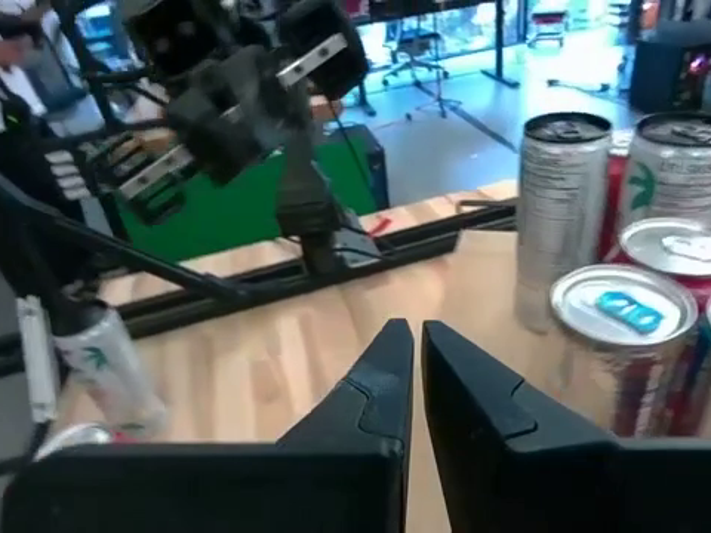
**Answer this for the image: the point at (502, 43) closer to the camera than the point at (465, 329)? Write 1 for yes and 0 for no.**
0

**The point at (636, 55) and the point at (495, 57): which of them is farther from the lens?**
the point at (495, 57)

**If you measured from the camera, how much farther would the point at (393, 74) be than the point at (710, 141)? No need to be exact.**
about 4.1m

